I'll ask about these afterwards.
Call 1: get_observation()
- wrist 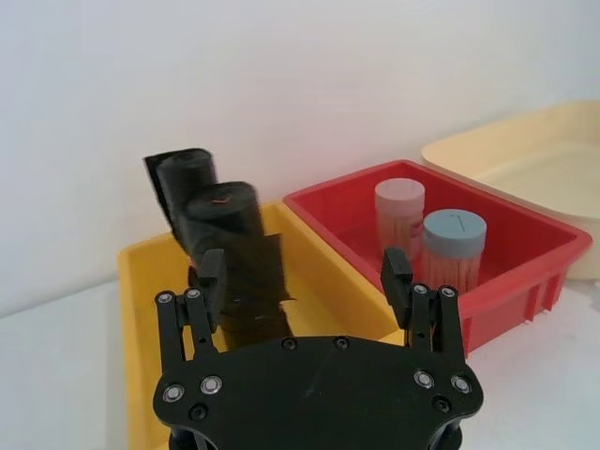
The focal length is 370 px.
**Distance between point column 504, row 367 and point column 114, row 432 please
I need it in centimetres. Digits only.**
31.0

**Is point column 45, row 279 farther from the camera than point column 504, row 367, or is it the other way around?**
point column 45, row 279

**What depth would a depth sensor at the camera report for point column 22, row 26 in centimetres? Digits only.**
30.9

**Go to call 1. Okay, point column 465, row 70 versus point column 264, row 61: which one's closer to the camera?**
point column 264, row 61

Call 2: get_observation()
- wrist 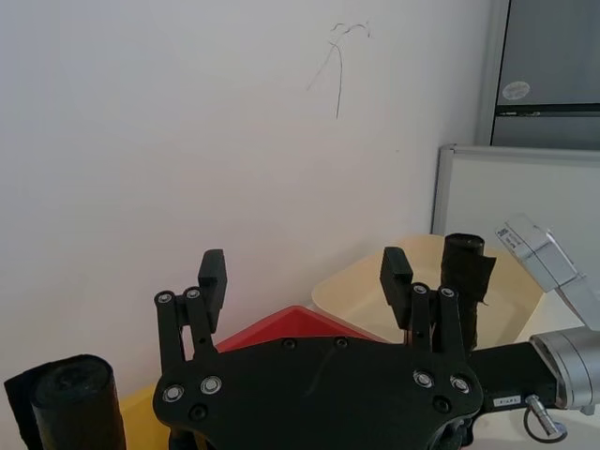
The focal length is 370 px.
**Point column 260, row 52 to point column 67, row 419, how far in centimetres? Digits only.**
41.6

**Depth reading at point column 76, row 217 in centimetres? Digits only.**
32.0

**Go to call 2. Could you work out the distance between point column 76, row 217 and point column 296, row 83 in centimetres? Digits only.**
33.4

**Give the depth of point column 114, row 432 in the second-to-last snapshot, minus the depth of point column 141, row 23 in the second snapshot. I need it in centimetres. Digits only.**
-5.7

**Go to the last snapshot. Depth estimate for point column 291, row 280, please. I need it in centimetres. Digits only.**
59.1

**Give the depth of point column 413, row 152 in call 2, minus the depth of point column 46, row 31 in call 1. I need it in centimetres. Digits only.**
54.2

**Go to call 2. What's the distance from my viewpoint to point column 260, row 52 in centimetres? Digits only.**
45.2

